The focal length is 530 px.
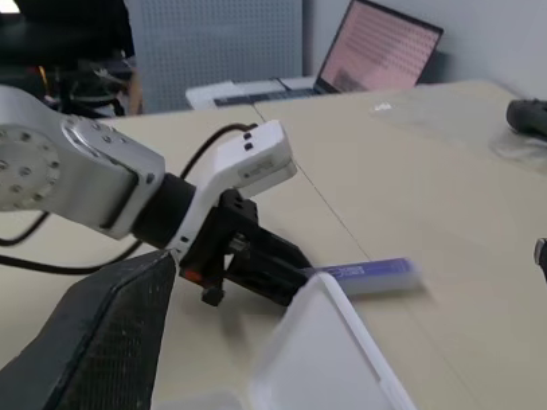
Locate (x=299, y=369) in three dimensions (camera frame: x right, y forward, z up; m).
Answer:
(0.015, 0.306, -0.095)

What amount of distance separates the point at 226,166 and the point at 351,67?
2.748ft

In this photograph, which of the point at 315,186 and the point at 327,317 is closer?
the point at 327,317

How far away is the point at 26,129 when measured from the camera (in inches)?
11.51

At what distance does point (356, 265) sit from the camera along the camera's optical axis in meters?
0.416

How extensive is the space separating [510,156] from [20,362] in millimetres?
646

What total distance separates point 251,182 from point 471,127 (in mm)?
458

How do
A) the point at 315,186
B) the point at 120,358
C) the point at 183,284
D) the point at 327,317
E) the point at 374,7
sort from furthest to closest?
the point at 374,7
the point at 315,186
the point at 183,284
the point at 327,317
the point at 120,358

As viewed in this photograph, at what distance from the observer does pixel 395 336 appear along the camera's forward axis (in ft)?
1.212

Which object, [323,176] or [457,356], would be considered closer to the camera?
[457,356]

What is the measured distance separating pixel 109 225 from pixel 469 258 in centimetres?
29.6

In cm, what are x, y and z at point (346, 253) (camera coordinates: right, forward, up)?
(6.3, 45.4, -4.2)

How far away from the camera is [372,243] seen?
0.467m

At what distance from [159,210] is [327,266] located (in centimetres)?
14.0

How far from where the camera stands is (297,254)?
39.0 cm

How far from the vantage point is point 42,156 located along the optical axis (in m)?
0.303

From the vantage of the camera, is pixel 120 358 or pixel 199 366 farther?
pixel 199 366

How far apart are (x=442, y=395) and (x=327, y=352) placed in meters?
0.097

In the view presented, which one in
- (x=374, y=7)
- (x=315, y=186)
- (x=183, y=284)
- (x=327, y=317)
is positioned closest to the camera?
(x=327, y=317)

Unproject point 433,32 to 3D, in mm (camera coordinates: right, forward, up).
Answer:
(282, 916, 303)

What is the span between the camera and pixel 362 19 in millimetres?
1089

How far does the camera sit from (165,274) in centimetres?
10.1

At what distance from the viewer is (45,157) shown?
304 millimetres
